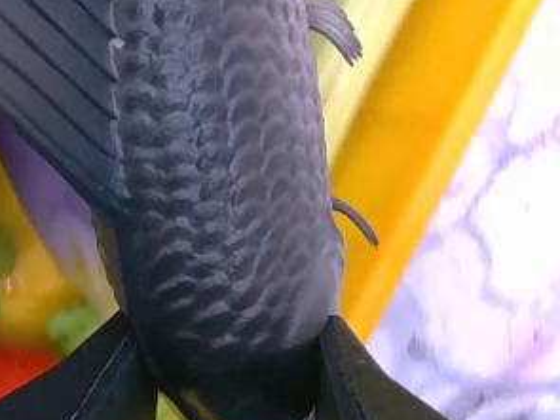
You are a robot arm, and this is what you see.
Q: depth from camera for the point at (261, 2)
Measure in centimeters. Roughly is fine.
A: ~11 centimeters
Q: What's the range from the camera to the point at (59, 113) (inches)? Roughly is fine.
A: ~4 inches
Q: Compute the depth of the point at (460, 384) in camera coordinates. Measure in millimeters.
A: ~340 millimeters
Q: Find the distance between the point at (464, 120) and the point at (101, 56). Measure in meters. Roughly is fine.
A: ~0.15 meters
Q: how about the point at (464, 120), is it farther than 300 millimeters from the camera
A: No
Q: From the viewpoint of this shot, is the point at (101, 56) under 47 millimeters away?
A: No
